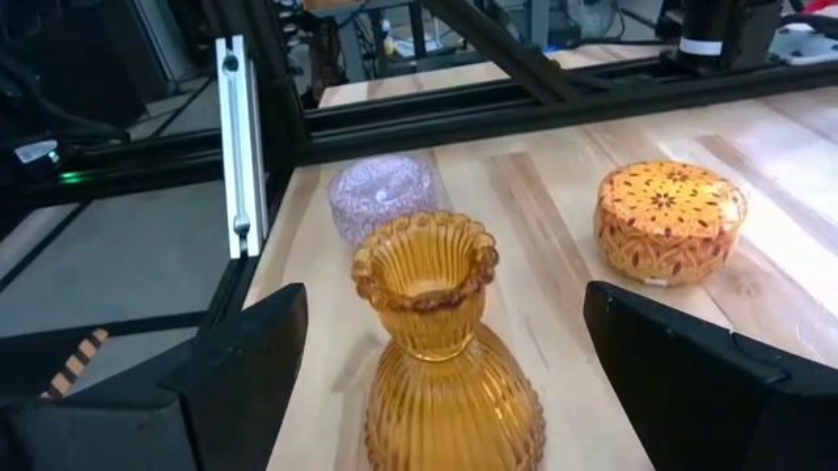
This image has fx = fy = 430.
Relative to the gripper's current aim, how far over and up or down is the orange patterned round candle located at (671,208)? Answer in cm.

right 10.2 and up 0.1

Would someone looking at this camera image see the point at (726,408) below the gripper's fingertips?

yes

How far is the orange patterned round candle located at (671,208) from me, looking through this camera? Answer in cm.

18.6

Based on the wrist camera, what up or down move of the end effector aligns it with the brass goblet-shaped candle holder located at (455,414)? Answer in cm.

down 4.3

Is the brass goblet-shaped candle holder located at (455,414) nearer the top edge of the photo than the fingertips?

no

